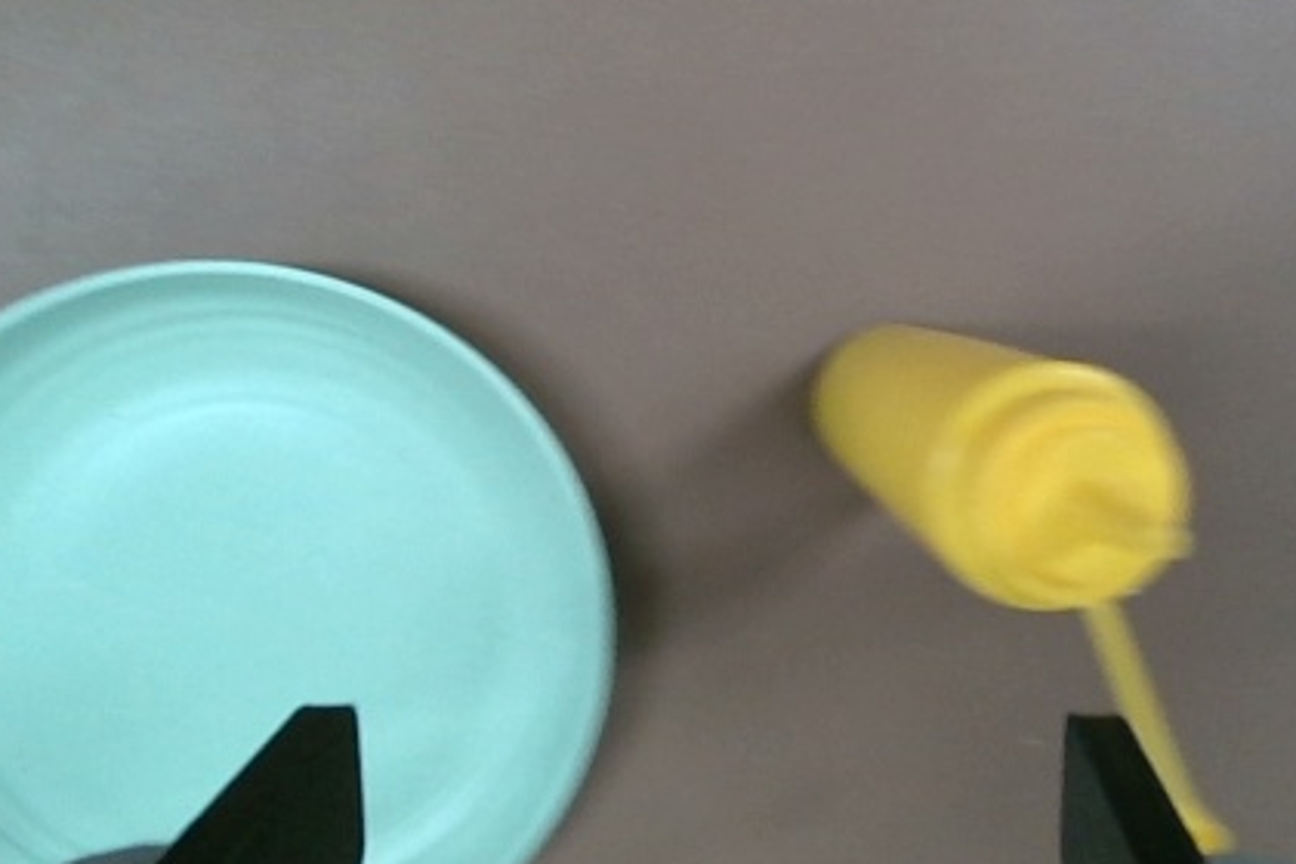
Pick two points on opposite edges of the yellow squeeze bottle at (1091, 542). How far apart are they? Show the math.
Real size ≈ 4.0 cm
Endpoints: (1025, 606), (1182, 457)
Apparent size = √((1182 − 1025)² + (606 − 457)²) = 216 px
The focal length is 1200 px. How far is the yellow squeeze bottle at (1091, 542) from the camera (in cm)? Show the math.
Depth = focal length × real size / apparent size = 1200 × 4.0 / 216 = 22.2 cm
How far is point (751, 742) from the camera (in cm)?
35.8
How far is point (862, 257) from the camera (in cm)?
35.3
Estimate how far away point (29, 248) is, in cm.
31.7
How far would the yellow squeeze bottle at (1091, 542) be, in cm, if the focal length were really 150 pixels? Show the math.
Depth = focal length × real size / apparent size = 150 × 4.0 / 216 = 2.8 cm
